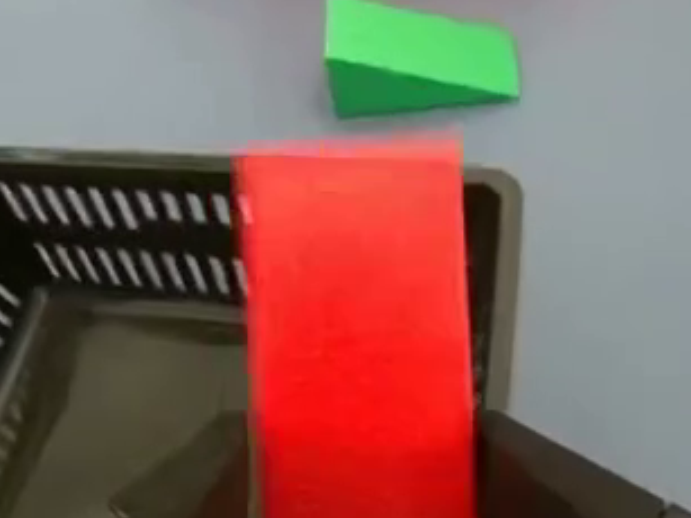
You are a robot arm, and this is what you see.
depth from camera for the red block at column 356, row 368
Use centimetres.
9.9 centimetres
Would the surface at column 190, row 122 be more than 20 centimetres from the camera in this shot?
yes
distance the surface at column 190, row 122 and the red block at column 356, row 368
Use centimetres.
17.7 centimetres
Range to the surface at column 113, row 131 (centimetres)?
25.7 centimetres
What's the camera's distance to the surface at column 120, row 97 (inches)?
10.5 inches
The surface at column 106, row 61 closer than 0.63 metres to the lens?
yes
